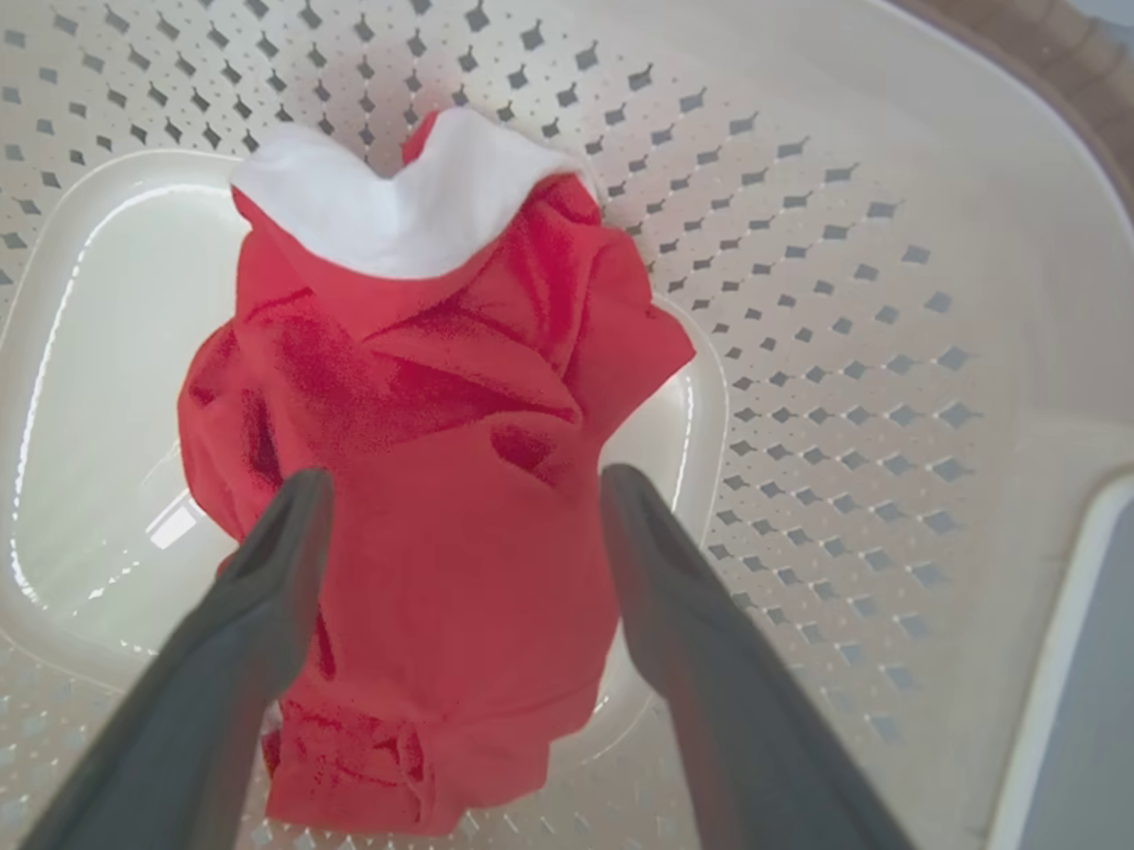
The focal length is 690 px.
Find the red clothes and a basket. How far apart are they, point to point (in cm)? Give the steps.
Red clothes: pixel (429, 383), depth: about 18.8 cm
Basket: pixel (987, 311), depth: about 15.0 cm
Difference in the image plane: about 12.8 cm
Depth difference = 18.8 - 15.0 = 3.8 cm
Straight-line distance = sqrt(difference in the image plane^2 + depth difference^2) = sqrt(12.8^2 + 3.8^2) = 13.4 cm
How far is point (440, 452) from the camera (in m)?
0.18
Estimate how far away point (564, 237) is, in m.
0.19
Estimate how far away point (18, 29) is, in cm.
16.4
